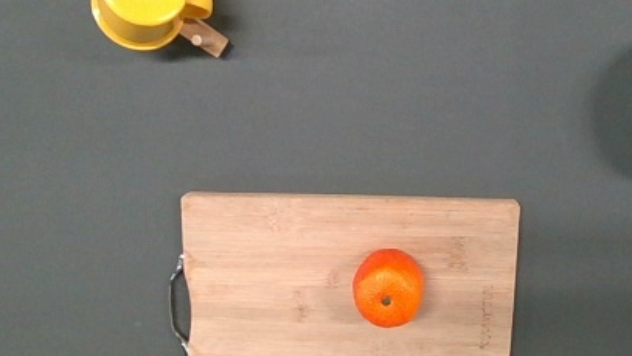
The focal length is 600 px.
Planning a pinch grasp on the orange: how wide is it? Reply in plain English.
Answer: The orange: about 2.6 inches.
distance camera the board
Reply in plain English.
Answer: Its depth is about 24.1 inches.
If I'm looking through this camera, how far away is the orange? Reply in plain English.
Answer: It's roughly 21.4 inches from the lens.
